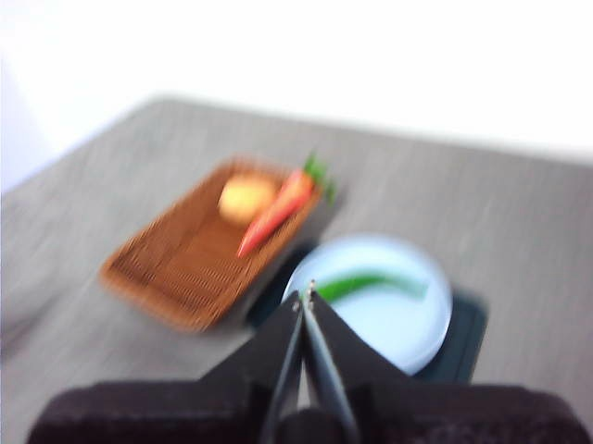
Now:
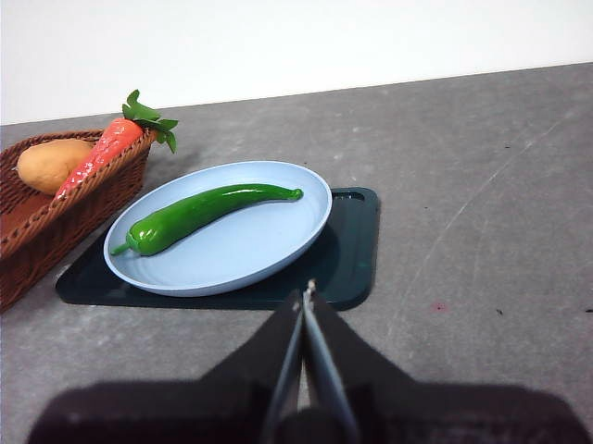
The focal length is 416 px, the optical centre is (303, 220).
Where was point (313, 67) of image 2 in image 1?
[463, 119]
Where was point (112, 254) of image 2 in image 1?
hidden
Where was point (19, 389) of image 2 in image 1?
hidden
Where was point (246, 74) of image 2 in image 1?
[398, 110]
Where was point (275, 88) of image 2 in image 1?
[422, 127]
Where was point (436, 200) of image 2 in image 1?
[537, 327]
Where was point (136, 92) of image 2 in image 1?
[312, 156]
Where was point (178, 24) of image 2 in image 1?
[349, 59]
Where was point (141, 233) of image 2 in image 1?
hidden
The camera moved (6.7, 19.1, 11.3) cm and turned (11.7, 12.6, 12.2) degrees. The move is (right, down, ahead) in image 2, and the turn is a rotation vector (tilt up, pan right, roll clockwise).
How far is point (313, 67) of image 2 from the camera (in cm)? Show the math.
Match in image 1: (463, 119)
Lens distortion: small
Corrected for the turn = (463, 119) rotated by (-11.7, -12.6, -12.2) degrees = (348, 189)
Shift in y = 189 - 67 = 122 px
Pixels from centre = 189 - 220 = -31 px
Depth = (focal length * move down - pixels from centre * move ahead) / shift = (416 * 19.1 - (-31) * 11.3) / 122 = (7945.6 - (-350.3)) / 122 = 8295.9 / 122 = 68.0 cm
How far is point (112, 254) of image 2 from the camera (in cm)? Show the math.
Match in image 1: hidden, so can't triangulate
Estimated depth ~ 34.5 cm
